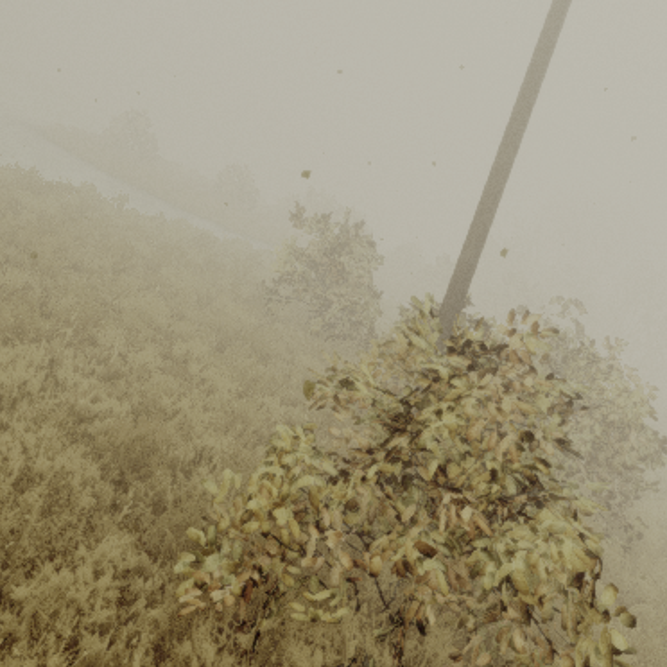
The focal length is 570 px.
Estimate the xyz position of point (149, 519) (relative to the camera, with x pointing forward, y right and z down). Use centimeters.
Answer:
(489, -151, 151)

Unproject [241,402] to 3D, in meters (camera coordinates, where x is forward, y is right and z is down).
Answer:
(7.10, -1.12, 0.81)

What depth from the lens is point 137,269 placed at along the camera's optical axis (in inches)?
454

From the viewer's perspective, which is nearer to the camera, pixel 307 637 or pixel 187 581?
pixel 187 581

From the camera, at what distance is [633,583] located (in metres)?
8.19

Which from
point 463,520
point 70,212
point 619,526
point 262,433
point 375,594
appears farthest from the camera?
point 70,212

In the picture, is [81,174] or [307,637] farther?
[81,174]

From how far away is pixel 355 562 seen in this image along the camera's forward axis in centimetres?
404

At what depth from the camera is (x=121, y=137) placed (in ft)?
95.0

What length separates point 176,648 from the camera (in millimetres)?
3829

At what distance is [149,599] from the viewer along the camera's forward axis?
14.0 feet

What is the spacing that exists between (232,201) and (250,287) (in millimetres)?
16913

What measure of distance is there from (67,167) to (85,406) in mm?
18462

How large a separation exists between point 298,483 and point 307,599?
2.58ft

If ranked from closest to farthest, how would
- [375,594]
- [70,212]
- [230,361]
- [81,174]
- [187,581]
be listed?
[187,581] < [375,594] < [230,361] < [70,212] < [81,174]

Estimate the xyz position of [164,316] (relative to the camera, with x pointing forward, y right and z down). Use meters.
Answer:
(8.66, -2.54, -0.29)

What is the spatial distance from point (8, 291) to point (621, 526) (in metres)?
9.46

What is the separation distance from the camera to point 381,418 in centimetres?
421

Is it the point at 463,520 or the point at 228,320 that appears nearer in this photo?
the point at 463,520

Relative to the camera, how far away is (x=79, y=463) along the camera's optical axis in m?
4.65

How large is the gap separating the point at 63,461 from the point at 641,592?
7.47 meters

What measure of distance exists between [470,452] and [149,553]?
9.17ft
